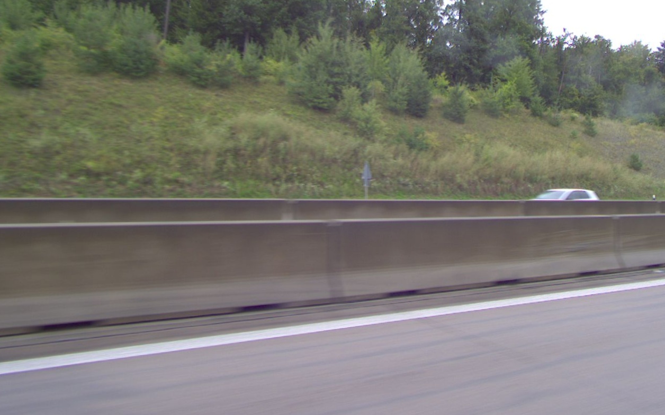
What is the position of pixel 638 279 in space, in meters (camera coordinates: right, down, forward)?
(5.14, 1.17, 8.45)

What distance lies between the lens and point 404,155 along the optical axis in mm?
37507

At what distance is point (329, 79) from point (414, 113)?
8.85 meters

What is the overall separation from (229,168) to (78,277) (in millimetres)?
25420

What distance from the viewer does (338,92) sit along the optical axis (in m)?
42.5

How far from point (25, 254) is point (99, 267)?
676mm

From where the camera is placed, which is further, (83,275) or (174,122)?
(174,122)

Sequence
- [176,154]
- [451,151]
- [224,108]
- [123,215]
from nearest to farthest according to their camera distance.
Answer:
[123,215] < [176,154] < [224,108] < [451,151]

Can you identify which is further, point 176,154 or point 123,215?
point 176,154

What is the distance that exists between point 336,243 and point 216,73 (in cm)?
3567

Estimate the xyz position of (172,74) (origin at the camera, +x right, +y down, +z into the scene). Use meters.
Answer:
(-11.62, -9.37, 38.66)

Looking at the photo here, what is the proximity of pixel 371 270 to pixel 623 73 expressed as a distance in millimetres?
11921

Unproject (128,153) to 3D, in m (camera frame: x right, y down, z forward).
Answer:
(-11.08, -2.85, 29.34)

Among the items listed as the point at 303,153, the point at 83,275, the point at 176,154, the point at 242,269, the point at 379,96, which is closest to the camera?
the point at 83,275

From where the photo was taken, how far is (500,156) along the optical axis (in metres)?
41.6

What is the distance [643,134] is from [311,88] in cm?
2879

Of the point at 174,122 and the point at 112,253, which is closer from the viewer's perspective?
the point at 112,253

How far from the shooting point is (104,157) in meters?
28.0

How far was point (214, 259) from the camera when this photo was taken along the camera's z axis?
6243 mm

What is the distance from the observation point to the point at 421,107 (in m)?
45.7

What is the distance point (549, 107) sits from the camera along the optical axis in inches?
2253

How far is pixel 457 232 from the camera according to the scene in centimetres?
788

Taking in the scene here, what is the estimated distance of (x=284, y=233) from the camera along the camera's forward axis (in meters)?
6.64
